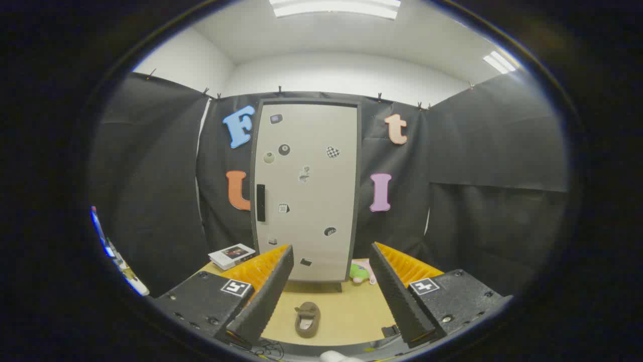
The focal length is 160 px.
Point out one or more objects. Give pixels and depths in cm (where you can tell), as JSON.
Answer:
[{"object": "shoe cabinet", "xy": [306, 191], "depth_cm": 55.4}, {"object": "tan tabletop", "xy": [347, 312]}, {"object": "dark vertical handle", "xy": [260, 202], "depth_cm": 54.8}]

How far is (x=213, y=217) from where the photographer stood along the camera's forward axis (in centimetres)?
99.3

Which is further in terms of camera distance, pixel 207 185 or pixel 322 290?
pixel 207 185

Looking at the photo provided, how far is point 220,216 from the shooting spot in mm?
989

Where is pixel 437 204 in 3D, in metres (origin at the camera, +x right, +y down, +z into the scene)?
(0.847, 0.193, 1.005)

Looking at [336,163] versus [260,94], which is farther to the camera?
[260,94]

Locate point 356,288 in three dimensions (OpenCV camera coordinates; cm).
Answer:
(15.7, 63.2, 65.7)

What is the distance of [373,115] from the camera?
1.145 m

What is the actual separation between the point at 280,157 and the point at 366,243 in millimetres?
995

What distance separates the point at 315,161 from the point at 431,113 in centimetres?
117.0

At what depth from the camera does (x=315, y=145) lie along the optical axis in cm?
54.5

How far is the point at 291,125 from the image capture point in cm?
53.9

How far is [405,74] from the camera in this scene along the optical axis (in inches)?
44.68

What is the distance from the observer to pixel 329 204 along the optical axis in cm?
55.9

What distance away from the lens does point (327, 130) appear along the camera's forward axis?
544 mm

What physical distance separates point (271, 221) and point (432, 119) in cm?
139.2

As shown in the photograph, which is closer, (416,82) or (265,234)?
(265,234)

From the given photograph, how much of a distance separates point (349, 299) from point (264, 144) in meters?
0.856
